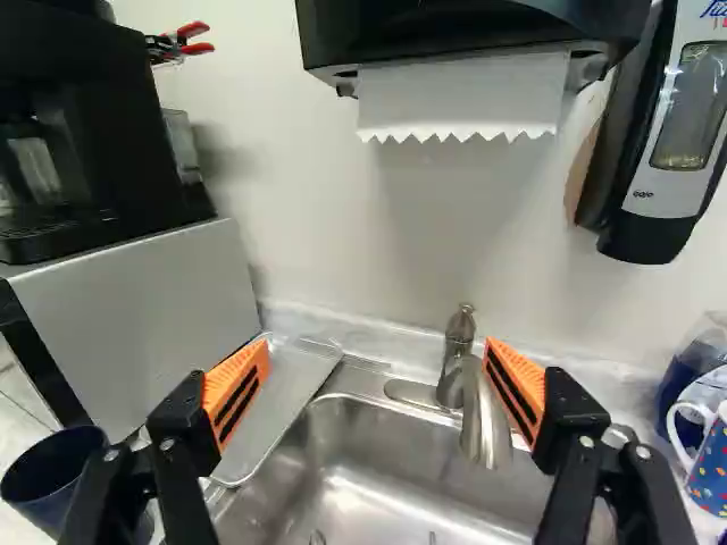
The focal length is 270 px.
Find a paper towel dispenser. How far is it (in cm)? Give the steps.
Position in the image: (466, 33)
Opposite edges: (302, 48), (632, 48)
Apparent span = 632 - 302 = 330 px
True span ~ 26.7 cm
Depth = focal length * true span / apparent span = 270 * 26.7 / 330 = 21.8 cm
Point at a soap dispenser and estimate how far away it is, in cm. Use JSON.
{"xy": [670, 135], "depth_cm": 26.6}
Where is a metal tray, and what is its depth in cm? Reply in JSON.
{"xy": [278, 414], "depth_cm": 46.9}
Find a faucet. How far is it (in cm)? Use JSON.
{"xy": [483, 421], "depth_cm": 25.6}
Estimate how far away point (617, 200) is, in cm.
30.8
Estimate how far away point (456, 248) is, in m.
0.483
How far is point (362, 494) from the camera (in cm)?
52.4
